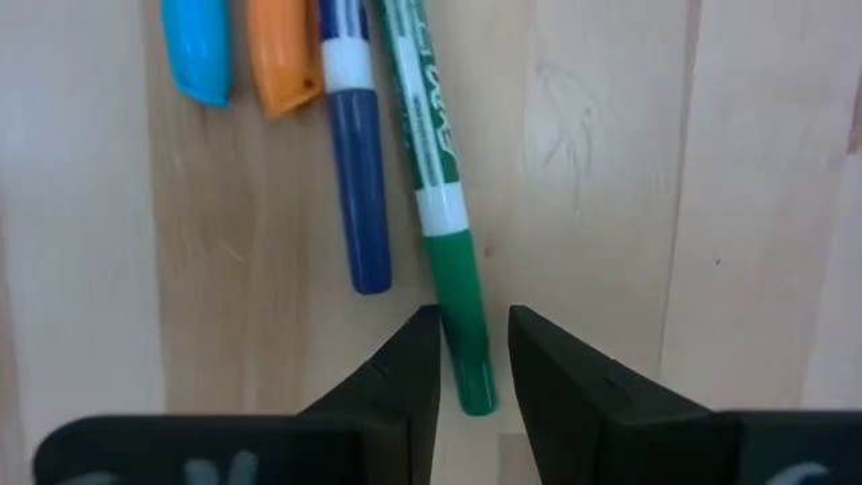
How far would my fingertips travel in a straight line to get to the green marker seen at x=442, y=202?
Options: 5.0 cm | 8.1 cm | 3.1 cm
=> 3.1 cm
